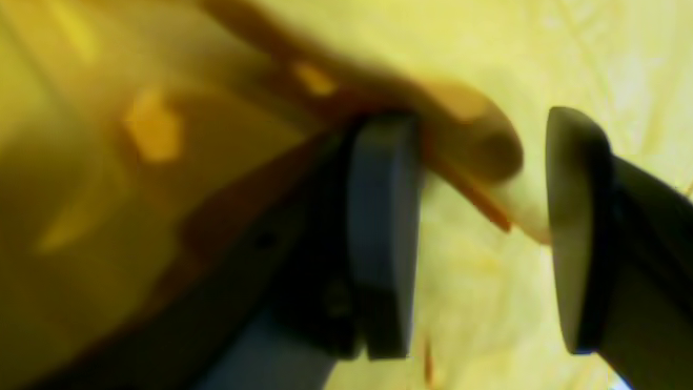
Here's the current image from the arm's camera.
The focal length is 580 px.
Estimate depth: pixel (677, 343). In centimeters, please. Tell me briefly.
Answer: Looking through the camera, pixel (677, 343) is about 6.6cm away.
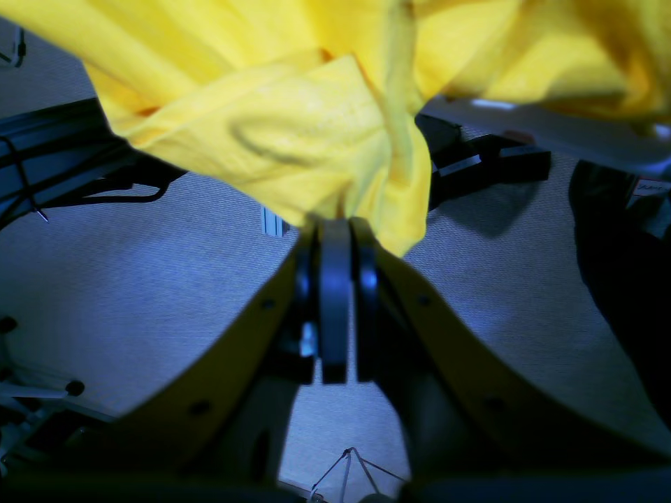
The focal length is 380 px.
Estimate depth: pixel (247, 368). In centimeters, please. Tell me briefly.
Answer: Looking through the camera, pixel (247, 368) is about 6.4cm away.
